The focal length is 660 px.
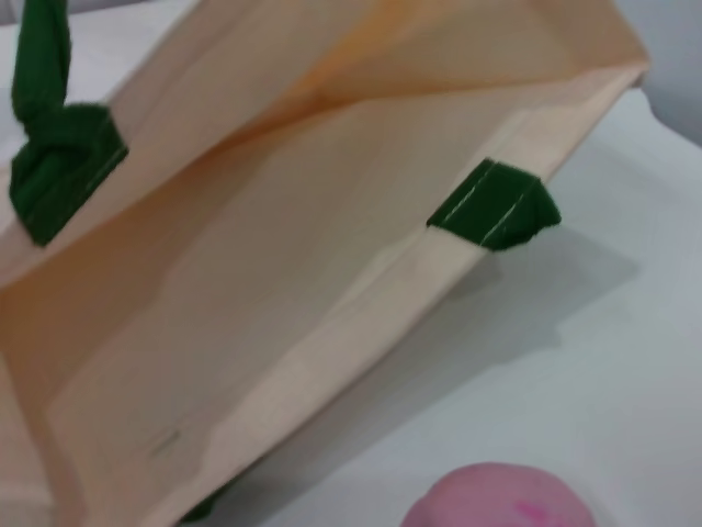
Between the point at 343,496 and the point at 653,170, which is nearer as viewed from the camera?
the point at 343,496

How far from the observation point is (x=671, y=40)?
1.488ft

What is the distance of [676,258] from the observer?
31.0 centimetres

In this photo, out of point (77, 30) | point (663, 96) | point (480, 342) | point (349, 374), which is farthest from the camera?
point (77, 30)

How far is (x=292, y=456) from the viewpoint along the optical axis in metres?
0.23

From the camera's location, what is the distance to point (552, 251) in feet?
1.04

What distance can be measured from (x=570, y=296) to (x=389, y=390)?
0.10 metres

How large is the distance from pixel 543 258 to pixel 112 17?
20.92 inches

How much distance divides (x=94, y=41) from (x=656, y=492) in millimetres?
578

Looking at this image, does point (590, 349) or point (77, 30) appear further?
point (77, 30)

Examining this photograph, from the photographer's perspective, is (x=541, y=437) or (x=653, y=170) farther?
(x=653, y=170)

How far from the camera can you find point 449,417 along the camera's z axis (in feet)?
0.80

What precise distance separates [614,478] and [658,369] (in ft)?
0.19

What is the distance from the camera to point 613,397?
248 mm

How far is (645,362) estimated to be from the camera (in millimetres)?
261

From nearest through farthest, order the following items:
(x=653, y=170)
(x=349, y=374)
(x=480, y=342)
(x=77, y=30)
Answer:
1. (x=349, y=374)
2. (x=480, y=342)
3. (x=653, y=170)
4. (x=77, y=30)

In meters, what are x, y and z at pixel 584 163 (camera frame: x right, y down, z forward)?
(0.129, -0.058, 0.381)

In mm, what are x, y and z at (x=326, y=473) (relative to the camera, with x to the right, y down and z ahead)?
(-11, 71, 227)

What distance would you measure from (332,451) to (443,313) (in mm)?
83

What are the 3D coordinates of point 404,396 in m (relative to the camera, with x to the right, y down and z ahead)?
(0.017, 0.050, 0.251)

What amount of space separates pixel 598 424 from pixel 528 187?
0.09 m

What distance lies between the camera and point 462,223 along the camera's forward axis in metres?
0.23

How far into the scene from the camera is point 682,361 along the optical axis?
10.29 inches
